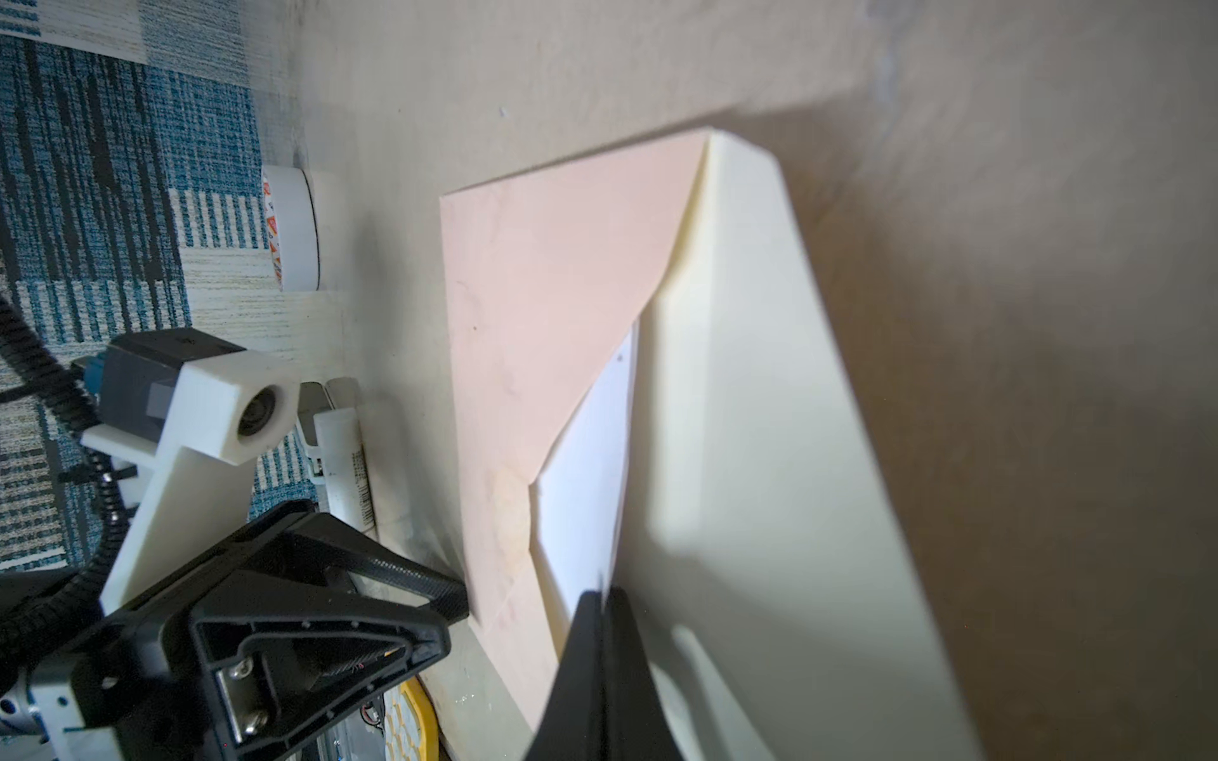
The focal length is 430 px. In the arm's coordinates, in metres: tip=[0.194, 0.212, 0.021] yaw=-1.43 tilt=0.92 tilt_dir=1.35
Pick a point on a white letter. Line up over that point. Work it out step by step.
White letter: at (588, 474)
Spot straight below the gripper: (621, 605)
Offset right in the image ≈ -0.008 m
Offset up in the image ≈ 0.027 m
Image right, in the arm's axes = (cos(yaw), sin(yaw)) = (cos(-1.43), sin(-1.43)) = (0.140, -0.990)
Image up, in the arm's axes = (-sin(yaw), cos(yaw)) = (0.990, 0.140)
Move = offset right × image right + offset up × image up = -0.008 × (0.140, -0.990) + 0.027 × (0.990, 0.140) = (0.026, 0.012) m
Goal = tip + move = (0.194, 0.212) + (0.026, 0.012) = (0.220, 0.224) m
Distance to move = √(0.026² + 0.012²) = 0.029 m
Already lined up (within 0.02 m)? 0.029 ≥ 0.02, so no
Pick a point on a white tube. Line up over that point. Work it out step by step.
White tube: at (344, 467)
Spot straight below the gripper: (621, 605)
Offset right in the image ≈ -0.260 m
Offset up in the image ≈ -0.044 m, ignoring height (the point only appears above the landing spot because of the viewpoint)
Image right, in the arm's axes = (cos(yaw), sin(yaw)) = (cos(-1.43), sin(-1.43)) = (0.140, -0.990)
Image up, in the arm's axes = (-sin(yaw), cos(yaw)) = (0.990, 0.140)
Move = offset right × image right + offset up × image up = -0.260 × (0.140, -0.990) + (-0.044) × (0.990, 0.140) = (-0.080, 0.251) m
Goal = tip + move = (0.194, 0.212) + (-0.080, 0.251) = (0.114, 0.463) m
Distance to move = √((-0.080)² + 0.251²) = 0.263 m
Already lined up (within 0.02 m)? 0.263 ≥ 0.02, so no
